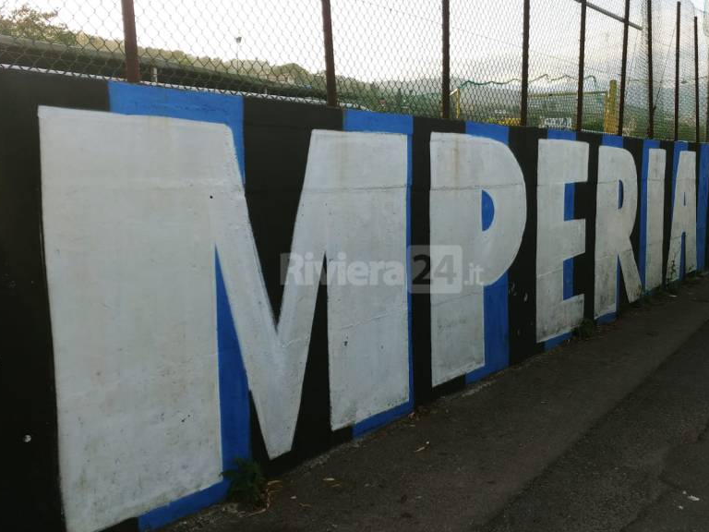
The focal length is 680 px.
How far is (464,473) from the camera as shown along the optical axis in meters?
3.85

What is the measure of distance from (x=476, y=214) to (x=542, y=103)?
175 cm

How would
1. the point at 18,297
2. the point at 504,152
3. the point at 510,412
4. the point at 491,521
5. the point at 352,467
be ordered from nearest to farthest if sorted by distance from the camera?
the point at 18,297 < the point at 491,521 < the point at 352,467 < the point at 510,412 < the point at 504,152

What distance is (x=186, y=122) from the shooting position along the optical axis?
325cm

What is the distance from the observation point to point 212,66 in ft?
11.5

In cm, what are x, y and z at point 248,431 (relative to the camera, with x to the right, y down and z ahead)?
(-57, 89, 369)

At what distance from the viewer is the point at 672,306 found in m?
8.49

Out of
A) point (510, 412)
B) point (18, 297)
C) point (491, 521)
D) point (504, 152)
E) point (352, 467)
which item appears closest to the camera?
point (18, 297)

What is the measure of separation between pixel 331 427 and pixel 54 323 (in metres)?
1.91

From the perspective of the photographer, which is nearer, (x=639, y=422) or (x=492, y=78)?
(x=639, y=422)

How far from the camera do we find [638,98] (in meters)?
8.59

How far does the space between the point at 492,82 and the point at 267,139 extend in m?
2.81

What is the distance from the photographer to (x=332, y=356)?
13.7ft

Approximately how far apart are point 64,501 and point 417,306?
2.68 m

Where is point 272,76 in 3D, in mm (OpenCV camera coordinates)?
(-452, -1054, 3804)

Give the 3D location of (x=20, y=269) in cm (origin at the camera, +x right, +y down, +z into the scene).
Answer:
(-129, 1, 270)

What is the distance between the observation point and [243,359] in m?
3.63

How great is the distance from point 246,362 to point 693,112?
32.0ft

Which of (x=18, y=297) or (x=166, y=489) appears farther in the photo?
(x=166, y=489)

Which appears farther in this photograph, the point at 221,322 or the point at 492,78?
the point at 492,78

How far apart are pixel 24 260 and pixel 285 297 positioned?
1463 millimetres

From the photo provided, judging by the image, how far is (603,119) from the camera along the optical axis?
7611 mm

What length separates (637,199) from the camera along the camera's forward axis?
825 cm
